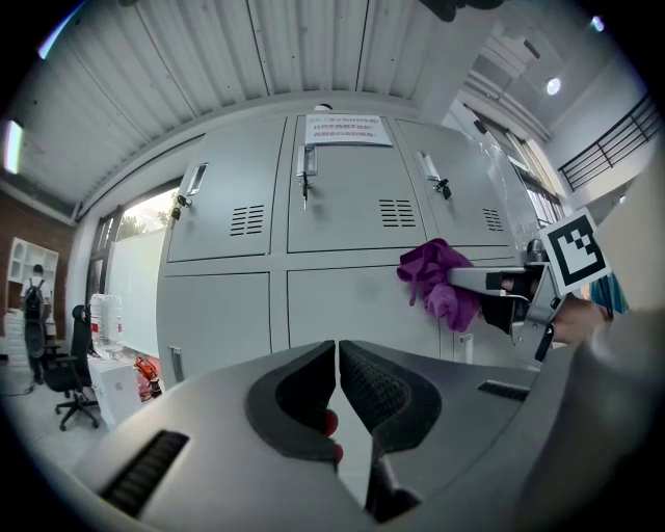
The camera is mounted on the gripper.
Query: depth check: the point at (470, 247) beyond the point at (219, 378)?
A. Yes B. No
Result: A
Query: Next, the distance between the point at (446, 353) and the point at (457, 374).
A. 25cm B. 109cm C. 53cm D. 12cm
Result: A
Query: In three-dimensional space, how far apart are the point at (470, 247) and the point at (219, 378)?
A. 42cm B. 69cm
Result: A
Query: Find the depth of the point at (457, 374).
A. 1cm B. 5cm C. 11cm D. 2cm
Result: B
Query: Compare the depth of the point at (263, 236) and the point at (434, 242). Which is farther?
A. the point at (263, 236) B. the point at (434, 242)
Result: A
